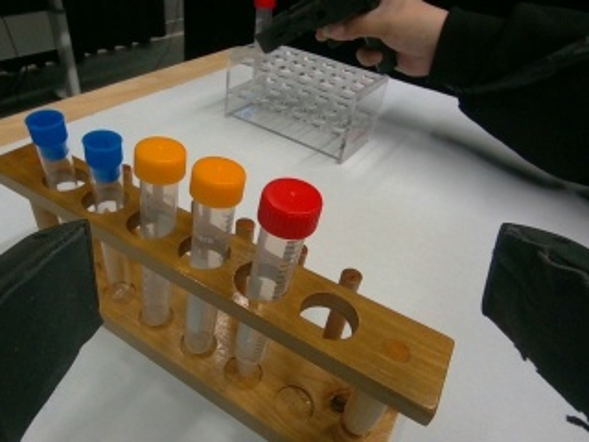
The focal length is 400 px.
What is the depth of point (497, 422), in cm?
21.3
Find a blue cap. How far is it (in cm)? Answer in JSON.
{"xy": [102, 142], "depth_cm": 17.0}
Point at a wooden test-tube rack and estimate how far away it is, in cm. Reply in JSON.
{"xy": [389, 361], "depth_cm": 13.9}
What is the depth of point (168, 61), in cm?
234.5
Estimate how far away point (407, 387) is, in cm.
13.3
